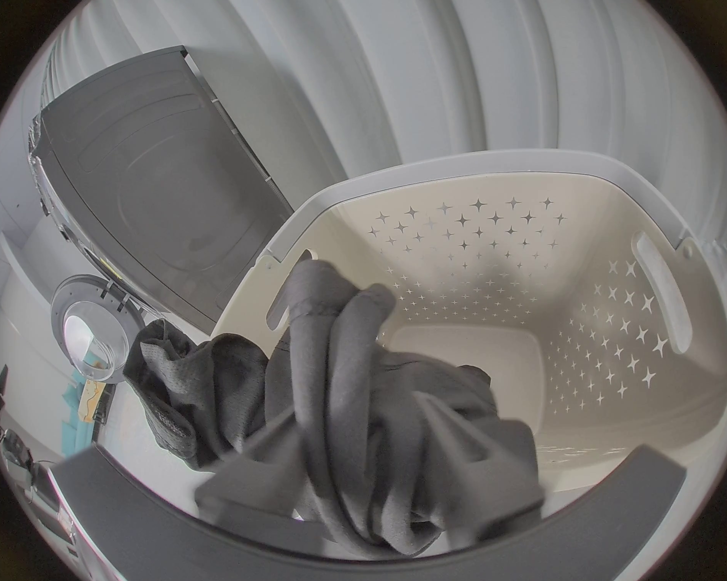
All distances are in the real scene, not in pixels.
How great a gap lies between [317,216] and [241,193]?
29.1cm

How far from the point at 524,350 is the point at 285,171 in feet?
2.320

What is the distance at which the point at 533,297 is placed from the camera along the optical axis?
10.61 inches

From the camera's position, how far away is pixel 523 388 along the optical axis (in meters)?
0.292

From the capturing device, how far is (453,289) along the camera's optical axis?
0.335 meters

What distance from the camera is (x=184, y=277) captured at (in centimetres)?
28.1

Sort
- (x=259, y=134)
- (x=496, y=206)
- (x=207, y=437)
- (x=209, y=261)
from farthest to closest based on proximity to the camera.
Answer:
(x=259, y=134)
(x=209, y=261)
(x=496, y=206)
(x=207, y=437)

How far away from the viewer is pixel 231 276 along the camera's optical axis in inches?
14.60

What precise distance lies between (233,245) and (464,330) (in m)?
0.537

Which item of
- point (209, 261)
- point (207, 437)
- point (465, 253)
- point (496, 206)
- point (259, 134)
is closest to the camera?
point (207, 437)

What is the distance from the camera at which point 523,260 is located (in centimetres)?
23.3

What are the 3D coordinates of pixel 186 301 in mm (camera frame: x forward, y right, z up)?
(284, -320, -20)

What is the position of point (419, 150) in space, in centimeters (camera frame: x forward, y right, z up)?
(39.3, 13.1, 32.5)

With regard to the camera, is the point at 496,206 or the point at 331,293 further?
the point at 496,206

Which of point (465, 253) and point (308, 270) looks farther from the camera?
point (465, 253)

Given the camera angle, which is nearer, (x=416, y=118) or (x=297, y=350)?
(x=297, y=350)

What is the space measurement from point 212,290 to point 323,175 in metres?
0.412

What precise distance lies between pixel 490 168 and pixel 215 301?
0.484m

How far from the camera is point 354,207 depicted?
0.259m

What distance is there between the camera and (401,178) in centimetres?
21.7

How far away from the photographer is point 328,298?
7.5 cm

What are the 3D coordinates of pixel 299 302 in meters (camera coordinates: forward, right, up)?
(0.072, -0.024, -0.004)

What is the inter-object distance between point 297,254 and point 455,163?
211 mm
